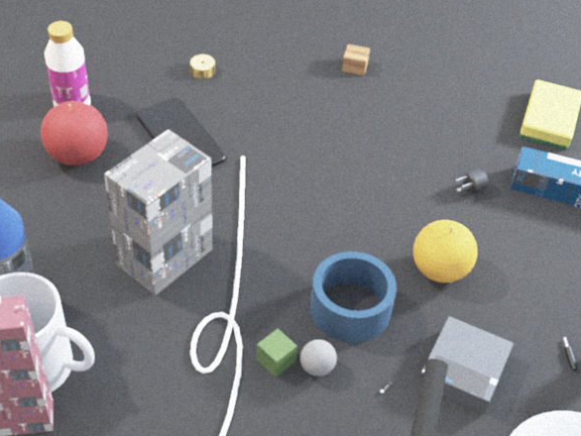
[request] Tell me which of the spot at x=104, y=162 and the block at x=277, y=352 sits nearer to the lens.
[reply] the block at x=277, y=352
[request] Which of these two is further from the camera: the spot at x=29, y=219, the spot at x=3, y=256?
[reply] the spot at x=29, y=219
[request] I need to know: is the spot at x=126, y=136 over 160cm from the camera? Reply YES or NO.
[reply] NO
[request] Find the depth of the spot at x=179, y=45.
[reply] 141.6cm
